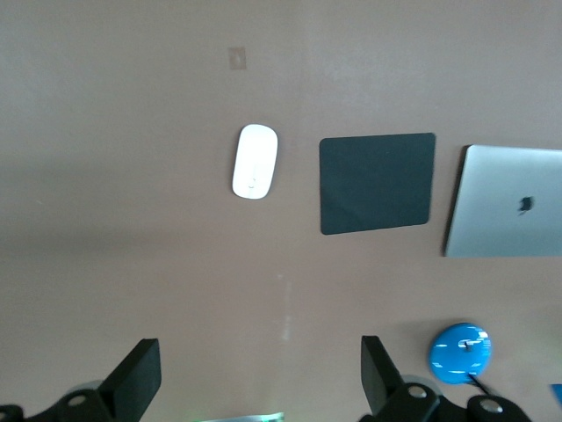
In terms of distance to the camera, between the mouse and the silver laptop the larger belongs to the silver laptop.
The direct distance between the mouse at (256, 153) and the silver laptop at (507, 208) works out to 48.9 cm.
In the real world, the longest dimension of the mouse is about 11.2 cm.
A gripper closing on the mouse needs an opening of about 5.9 cm.
